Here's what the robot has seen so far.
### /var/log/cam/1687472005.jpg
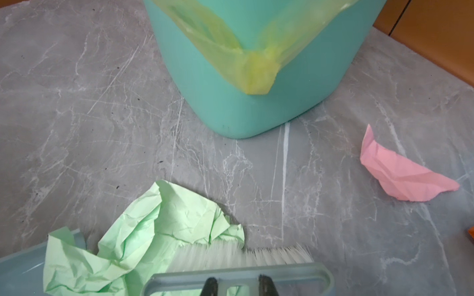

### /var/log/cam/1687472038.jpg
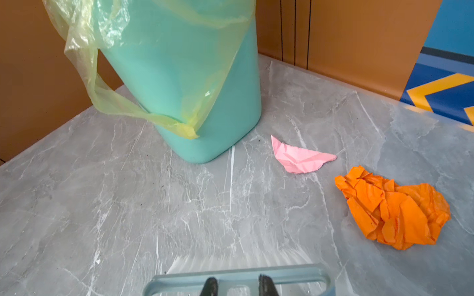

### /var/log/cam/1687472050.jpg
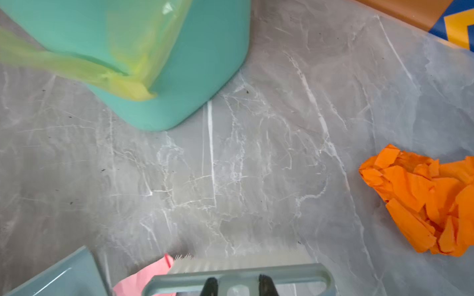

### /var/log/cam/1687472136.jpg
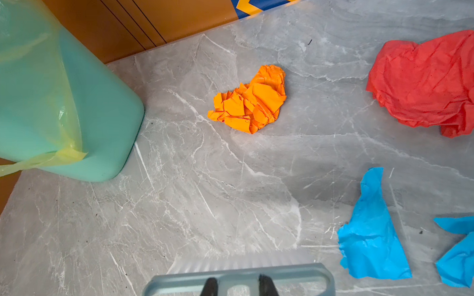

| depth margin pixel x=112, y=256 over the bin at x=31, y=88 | 6.7 cm |
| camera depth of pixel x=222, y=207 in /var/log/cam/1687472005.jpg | 19.9 cm |
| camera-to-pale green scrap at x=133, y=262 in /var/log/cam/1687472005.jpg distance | 16.3 cm |
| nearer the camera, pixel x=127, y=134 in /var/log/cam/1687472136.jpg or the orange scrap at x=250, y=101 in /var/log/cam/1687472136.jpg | the orange scrap at x=250, y=101 in /var/log/cam/1687472136.jpg |
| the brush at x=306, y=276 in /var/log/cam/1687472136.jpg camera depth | 10.3 cm |
